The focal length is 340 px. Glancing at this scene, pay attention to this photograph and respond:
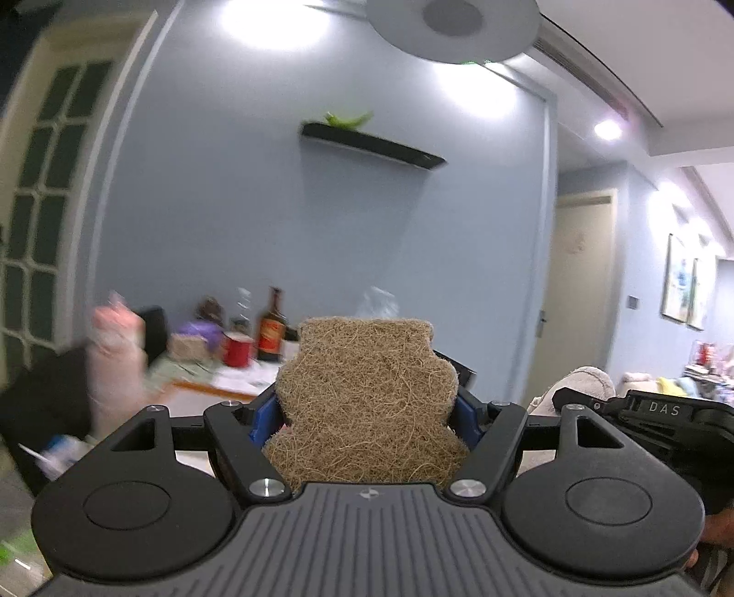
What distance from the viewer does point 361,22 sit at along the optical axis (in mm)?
1200

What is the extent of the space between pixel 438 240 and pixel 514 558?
1485mm

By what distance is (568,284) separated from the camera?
2.642 meters

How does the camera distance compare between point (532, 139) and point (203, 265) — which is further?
point (532, 139)

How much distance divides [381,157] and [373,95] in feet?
0.979

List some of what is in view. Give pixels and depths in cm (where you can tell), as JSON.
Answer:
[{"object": "blurred pink bottle", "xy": [114, 354], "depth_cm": 32.8}, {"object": "red mug", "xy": [239, 351], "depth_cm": 97.3}, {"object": "dark liquor bottle", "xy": [271, 334], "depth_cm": 110.9}, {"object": "counter", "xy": [239, 383]}]

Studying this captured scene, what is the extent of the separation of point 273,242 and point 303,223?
0.447 ft

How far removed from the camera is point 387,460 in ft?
0.332

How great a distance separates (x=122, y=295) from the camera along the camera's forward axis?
3.563 ft

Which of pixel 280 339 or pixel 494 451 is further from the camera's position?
pixel 280 339

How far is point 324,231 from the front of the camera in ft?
4.279

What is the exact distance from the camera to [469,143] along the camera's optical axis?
1447 millimetres

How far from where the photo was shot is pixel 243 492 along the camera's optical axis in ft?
0.196

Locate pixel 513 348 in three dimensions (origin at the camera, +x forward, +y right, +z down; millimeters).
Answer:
(1678, 761, 217)

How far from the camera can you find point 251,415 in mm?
105

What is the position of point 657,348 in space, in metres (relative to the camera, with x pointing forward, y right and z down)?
(2.370, 2.744, 0.392)

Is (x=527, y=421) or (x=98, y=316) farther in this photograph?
(x=98, y=316)

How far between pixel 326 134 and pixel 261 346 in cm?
82.1
